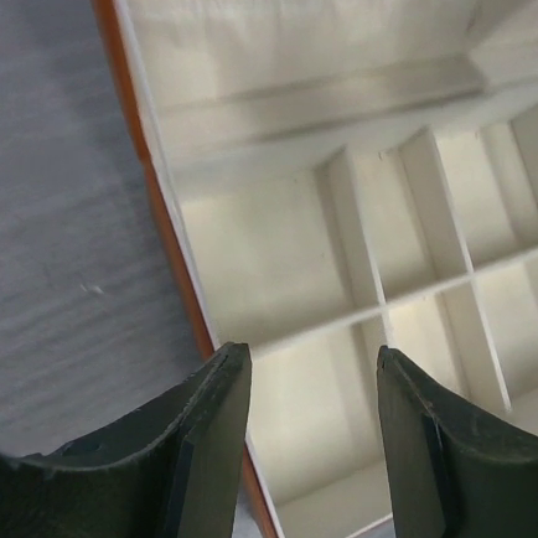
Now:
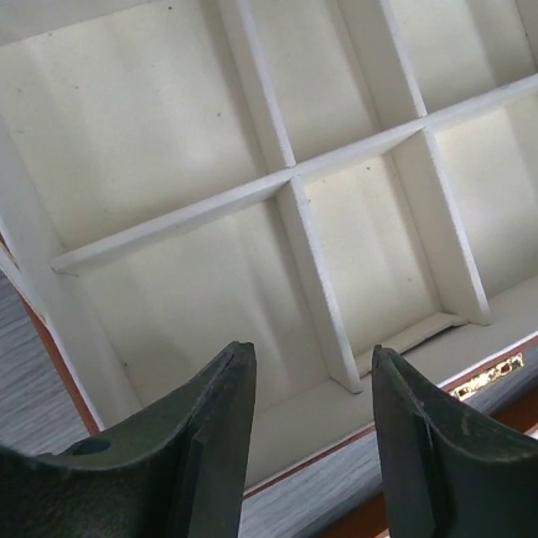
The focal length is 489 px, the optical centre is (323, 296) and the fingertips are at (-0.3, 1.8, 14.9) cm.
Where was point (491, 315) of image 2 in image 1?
[512, 414]
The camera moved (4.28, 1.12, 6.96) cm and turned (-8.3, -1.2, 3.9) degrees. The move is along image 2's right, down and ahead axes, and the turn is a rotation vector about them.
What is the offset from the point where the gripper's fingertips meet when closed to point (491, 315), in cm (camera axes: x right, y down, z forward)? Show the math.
In image 1: (512, 414)
Lens distortion: small
Without the rotation = (512, 414) rotated by (8.3, 1.2, -3.9) degrees = (525, 329)
Shift in x = 525 - 491 = 34 px
Pixels from centre = 525 - 323 = 202 px
Depth = (focal length × move right - pixels from centre × move ahead) / shift = (489 × 4.28 - 202 × 6.96) / 34 = (2092.92 - 1405.92) / 34 = 687 / 34 = 20.2 cm
Right of the camera = (x - centre x) × depth / focal length = (491 - 323) × 20.2 / 489 = 6.9 cm
Down from the camera = (y - centre y) × depth / focal length = (315 - 296) × 20.2 / 489 = 0.8 cm
Offset = (right, down, depth) - fingertips = (6.9, 0.8, 20.2) - (-0.3, 1.8, 14.9) = (7.2, -1.0, 5.3) cm
Between the fingers? no
